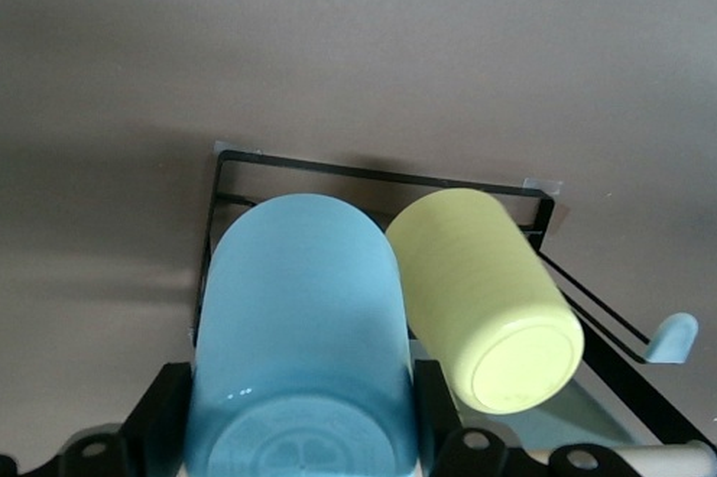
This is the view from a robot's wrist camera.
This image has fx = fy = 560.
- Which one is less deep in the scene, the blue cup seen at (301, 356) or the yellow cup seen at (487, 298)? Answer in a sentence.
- In this photo, of the blue cup seen at (301, 356) and the yellow cup seen at (487, 298), the one closer to the camera is the blue cup.
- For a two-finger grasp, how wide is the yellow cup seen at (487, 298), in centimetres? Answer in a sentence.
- The yellow cup seen at (487, 298) measures 6.5 cm across.
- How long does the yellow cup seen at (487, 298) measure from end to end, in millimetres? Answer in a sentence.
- The estimated length of the yellow cup seen at (487, 298) is 107 mm.
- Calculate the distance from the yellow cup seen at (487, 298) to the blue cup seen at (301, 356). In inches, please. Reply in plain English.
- Straight-line distance, the yellow cup seen at (487, 298) to the blue cup seen at (301, 356): 4.9 in.
